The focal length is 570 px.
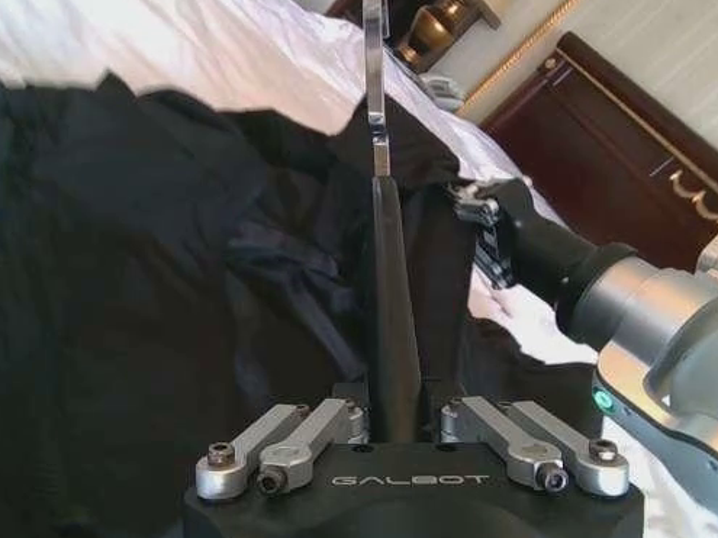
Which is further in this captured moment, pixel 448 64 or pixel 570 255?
pixel 448 64

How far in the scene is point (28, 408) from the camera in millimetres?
255

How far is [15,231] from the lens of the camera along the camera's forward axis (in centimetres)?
31.1

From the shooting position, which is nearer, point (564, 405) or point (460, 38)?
point (564, 405)

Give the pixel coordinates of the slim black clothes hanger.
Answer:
(389, 284)

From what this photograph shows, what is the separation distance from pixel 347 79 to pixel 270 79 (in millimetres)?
548

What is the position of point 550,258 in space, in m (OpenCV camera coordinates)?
(0.124, -0.007, 0.370)

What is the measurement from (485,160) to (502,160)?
0.552ft

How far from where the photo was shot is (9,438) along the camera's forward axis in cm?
24.1

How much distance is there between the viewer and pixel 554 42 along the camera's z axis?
2450 mm

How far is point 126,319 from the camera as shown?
33.2cm

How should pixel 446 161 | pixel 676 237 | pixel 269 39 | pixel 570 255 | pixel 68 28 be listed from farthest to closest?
pixel 676 237
pixel 269 39
pixel 68 28
pixel 446 161
pixel 570 255

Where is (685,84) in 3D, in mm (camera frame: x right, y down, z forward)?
(1166, -659, 2016)

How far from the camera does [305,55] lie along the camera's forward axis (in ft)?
4.057

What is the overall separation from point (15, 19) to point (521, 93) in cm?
222.9

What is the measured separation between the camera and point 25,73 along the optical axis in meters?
0.450

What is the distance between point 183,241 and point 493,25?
2.620m

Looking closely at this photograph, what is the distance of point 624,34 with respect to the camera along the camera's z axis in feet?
7.351
